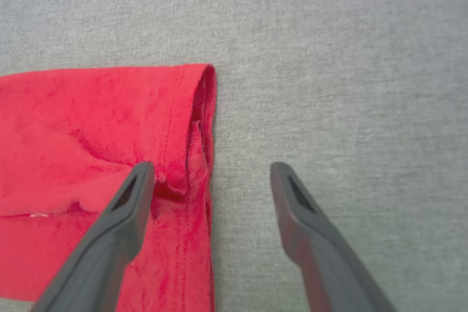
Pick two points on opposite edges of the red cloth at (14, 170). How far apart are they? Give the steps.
Physical size ≈ 13.8 cm
Edge pixels: (14, 75), (14, 298)
Size in the image = 298 − 75 = 223 px
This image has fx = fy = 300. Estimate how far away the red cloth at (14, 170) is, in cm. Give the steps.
Distance = focal length × physical size / size in the image = 300 × 13.8 / 223 = 18.6 cm
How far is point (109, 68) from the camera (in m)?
0.183
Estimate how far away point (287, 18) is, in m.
0.172
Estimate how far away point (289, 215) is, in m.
0.084
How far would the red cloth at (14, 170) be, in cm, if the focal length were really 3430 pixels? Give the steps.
Distance = focal length × physical size / size in the image = 3430 × 13.8 / 223 = 212.3 cm
